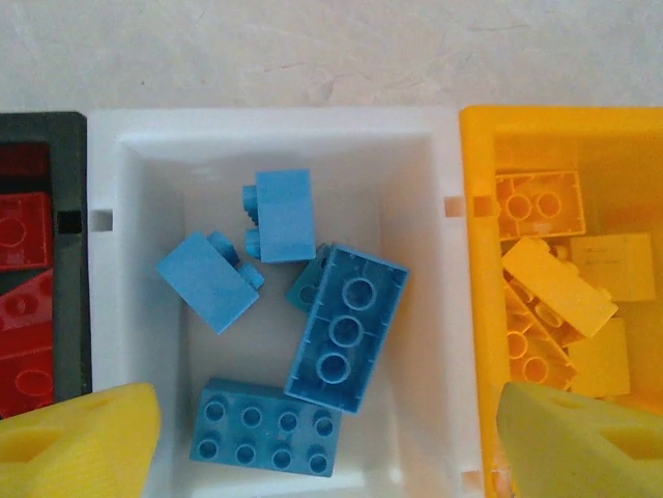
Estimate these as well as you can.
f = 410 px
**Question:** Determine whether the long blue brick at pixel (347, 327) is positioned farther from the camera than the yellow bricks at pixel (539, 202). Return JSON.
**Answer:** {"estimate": false}

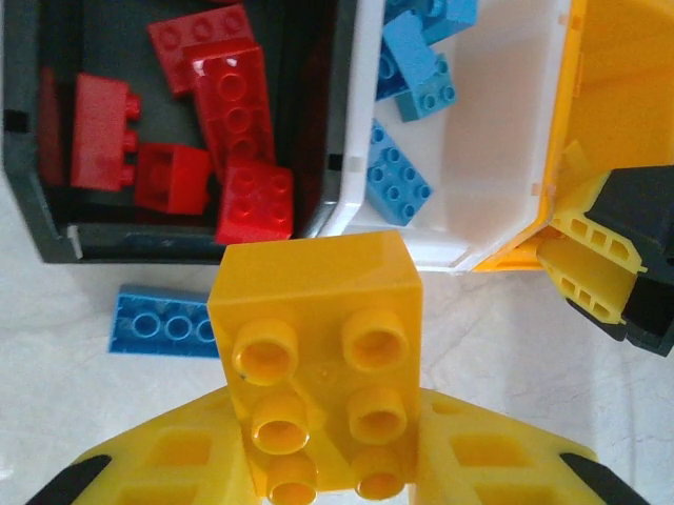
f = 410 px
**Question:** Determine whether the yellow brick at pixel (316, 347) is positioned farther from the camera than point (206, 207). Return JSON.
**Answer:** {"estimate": false}

